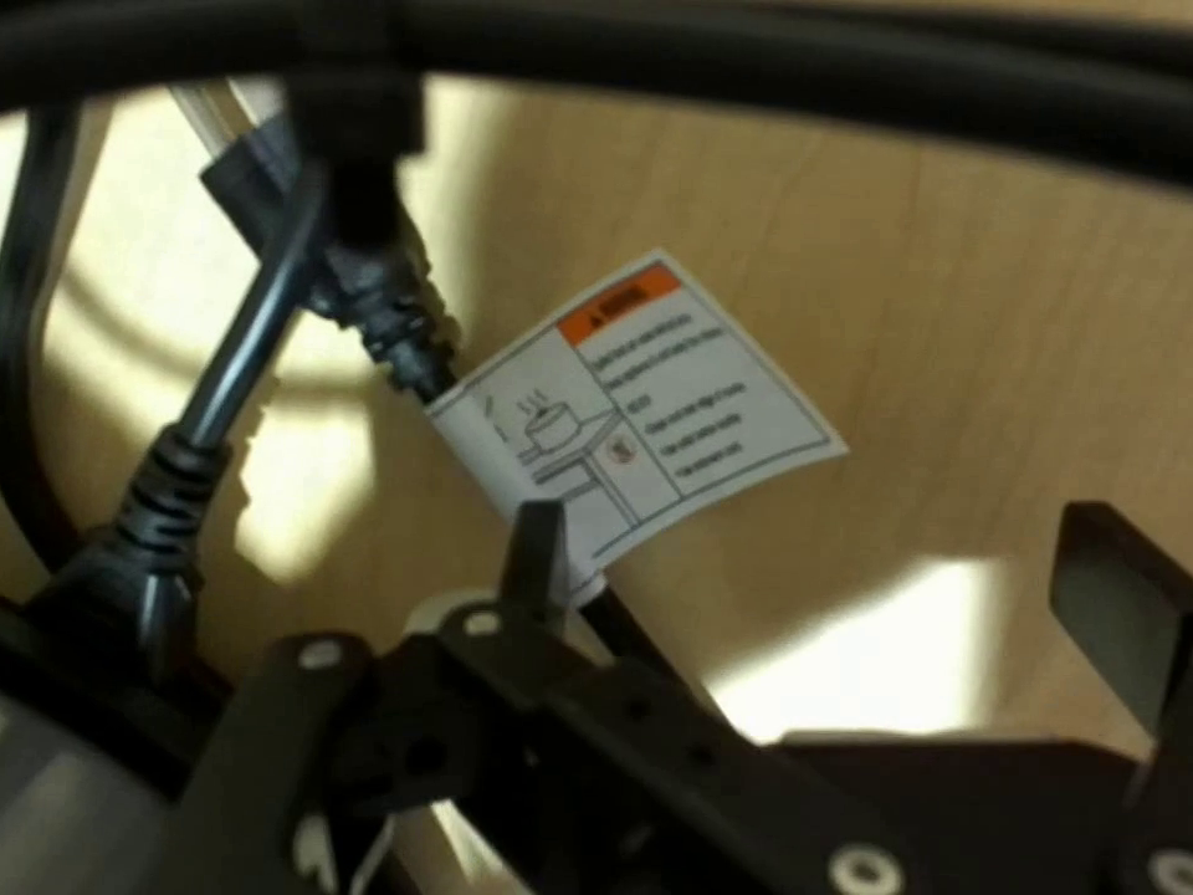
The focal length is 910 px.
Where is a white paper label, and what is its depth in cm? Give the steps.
Pixel: (643, 410)
Edges: (553, 313), (693, 512)
Size in the image = √((693 - 553)² + (512 - 313)²) = 243 px
True size ≈ 4.4 cm
Distance = focal length × true size / size in the image = 910 × 4.4 / 243 = 16.5 cm
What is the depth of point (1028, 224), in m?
0.163
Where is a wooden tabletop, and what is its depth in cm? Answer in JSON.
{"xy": [940, 347], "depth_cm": 16.8}
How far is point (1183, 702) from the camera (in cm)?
9.3
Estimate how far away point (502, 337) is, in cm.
16.9
